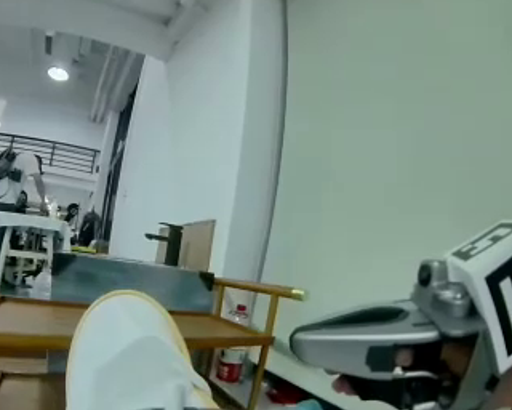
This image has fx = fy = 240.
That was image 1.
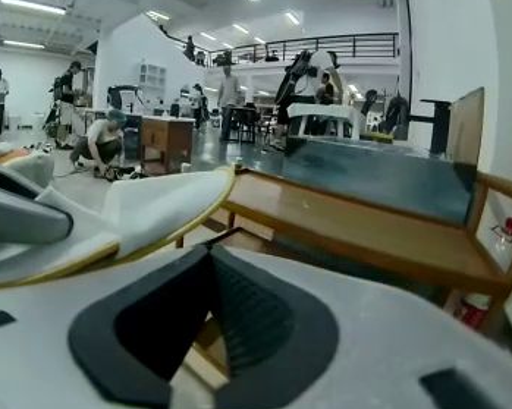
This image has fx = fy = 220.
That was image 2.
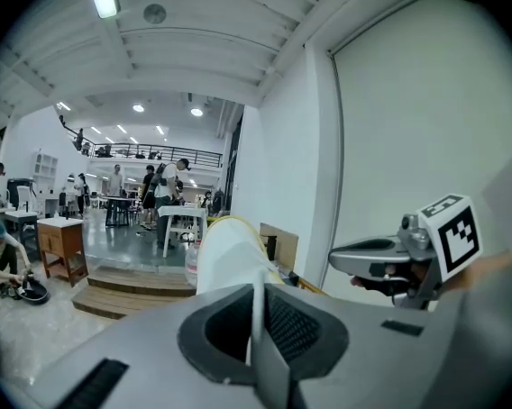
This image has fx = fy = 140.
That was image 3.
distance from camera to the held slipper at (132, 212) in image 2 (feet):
0.6
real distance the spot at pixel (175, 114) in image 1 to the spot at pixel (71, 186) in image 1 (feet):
20.2
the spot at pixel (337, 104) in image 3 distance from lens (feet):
2.4
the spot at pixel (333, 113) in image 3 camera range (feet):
2.4
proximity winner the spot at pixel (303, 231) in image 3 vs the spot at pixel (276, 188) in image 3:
spot at pixel (303, 231) in image 3
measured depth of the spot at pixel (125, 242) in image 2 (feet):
0.5
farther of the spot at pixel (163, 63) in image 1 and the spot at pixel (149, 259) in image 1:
spot at pixel (163, 63) in image 1
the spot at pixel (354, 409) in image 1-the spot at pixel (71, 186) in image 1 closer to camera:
spot at pixel (354, 409) in image 1
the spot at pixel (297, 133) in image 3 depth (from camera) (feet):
3.0
